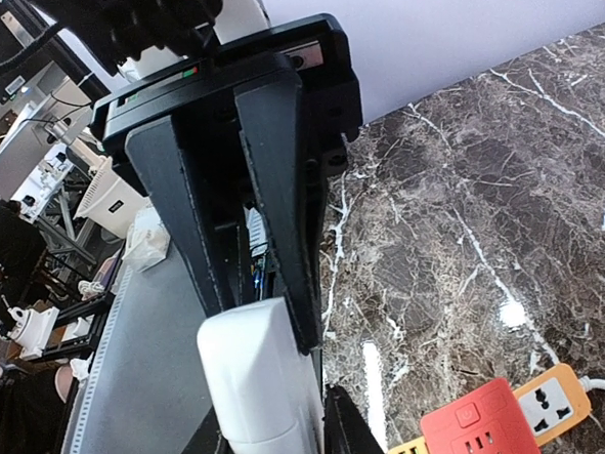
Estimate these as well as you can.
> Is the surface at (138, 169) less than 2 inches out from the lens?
No.
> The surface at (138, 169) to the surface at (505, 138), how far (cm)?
44.8 centimetres.
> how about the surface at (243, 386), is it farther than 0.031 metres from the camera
Yes.
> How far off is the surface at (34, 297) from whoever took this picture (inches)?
79.4 inches.
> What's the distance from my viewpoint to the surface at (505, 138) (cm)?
40.0 centimetres.
